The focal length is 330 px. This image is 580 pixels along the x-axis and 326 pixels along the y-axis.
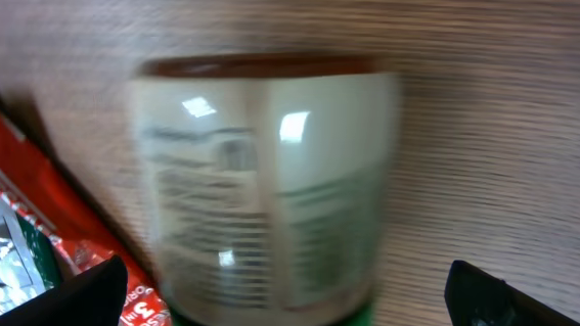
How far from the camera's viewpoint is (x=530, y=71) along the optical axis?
0.352ft

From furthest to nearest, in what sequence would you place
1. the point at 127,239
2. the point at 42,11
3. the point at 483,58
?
the point at 127,239, the point at 42,11, the point at 483,58

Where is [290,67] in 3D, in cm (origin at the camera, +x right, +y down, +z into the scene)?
(0.0, -3.5, 12.0)

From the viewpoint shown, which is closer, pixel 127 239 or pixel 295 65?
pixel 295 65

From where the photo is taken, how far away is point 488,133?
0.116 m

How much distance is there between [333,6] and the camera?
111mm

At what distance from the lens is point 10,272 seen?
0.538ft

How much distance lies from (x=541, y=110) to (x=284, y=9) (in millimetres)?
93

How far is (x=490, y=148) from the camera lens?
118 mm

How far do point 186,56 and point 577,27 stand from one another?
13.0 cm

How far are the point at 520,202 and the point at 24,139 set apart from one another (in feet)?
0.668

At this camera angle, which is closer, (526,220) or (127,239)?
(526,220)

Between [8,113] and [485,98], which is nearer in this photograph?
[485,98]

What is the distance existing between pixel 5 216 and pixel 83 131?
0.194 ft

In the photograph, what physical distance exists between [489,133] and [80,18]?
0.160 metres

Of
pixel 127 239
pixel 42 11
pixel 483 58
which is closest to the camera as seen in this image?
pixel 483 58

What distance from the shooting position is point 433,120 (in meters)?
0.118

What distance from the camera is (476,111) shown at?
0.376ft

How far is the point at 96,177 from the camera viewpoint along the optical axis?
0.152 metres

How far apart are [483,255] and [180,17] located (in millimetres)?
148

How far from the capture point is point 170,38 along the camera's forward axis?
0.124m

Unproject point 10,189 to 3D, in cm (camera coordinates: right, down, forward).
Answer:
(-11.9, 1.1, 13.9)

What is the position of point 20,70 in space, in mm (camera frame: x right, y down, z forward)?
(-117, -40, 140)
